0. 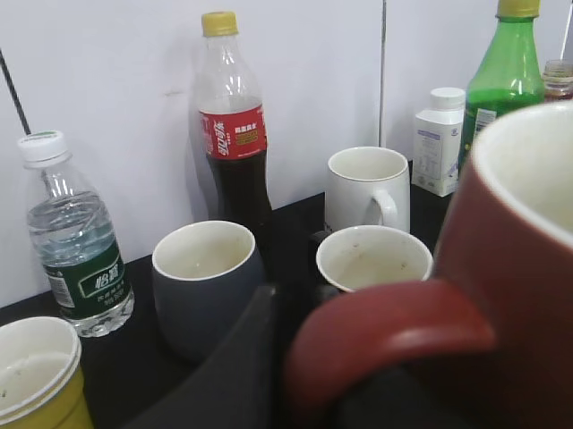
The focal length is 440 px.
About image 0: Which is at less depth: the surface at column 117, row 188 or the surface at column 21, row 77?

I'd say the surface at column 21, row 77.

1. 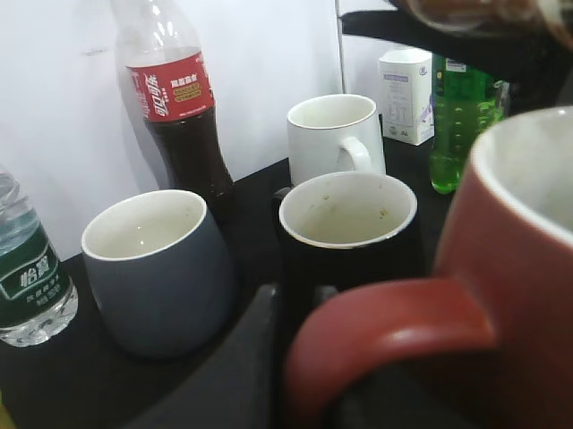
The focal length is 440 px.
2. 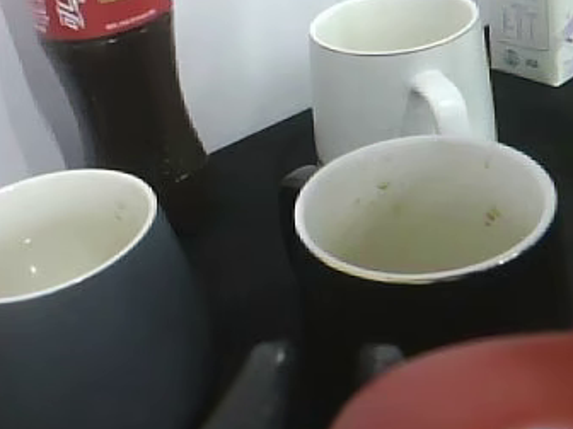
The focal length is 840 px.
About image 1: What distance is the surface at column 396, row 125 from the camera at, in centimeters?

Close to 50.0 cm.

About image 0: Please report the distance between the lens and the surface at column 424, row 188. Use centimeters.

Looks like 55.5 cm.

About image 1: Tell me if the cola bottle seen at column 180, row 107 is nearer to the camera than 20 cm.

nope

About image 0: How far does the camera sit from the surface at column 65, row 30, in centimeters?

Somewhere near 36.0 cm.

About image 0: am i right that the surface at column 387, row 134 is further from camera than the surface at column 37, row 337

yep

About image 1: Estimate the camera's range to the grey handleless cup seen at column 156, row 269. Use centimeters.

About 24.9 cm.

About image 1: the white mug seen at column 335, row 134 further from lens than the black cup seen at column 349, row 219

yep

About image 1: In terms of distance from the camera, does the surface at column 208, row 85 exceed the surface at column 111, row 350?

yep

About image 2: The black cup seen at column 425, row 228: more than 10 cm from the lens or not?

yep

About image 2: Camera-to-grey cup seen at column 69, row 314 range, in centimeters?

That's 25.3 cm.

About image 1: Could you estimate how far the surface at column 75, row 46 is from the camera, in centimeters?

Approximately 35.0 cm.

